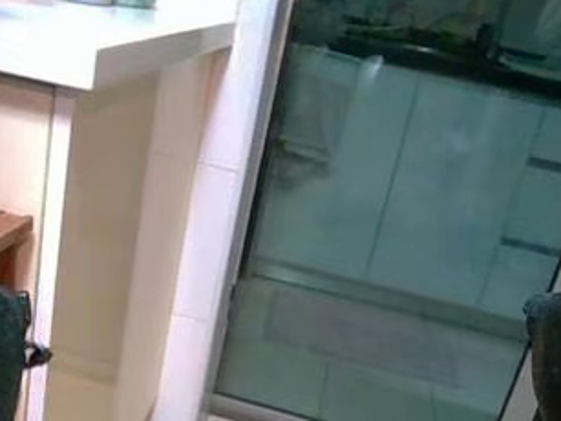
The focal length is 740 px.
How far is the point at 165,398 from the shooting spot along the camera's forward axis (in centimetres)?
122.2

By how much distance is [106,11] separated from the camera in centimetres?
88.8

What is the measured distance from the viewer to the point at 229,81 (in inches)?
42.24

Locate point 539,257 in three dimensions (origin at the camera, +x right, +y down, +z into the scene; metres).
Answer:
(0.439, 0.080, 1.285)

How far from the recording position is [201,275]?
115.5 cm

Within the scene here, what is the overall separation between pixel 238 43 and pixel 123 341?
0.447 metres

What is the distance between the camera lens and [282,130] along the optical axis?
127.9 centimetres

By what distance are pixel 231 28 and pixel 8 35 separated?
473 mm

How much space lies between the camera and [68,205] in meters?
0.666

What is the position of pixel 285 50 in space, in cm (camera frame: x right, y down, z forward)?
(0.8, -26.3, 123.5)

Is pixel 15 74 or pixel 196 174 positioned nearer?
pixel 15 74

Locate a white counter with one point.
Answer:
(99, 35)

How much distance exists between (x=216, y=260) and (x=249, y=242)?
0.664ft

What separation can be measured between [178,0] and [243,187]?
0.288 metres

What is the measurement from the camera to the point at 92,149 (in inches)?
27.24

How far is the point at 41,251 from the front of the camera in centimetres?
66.8
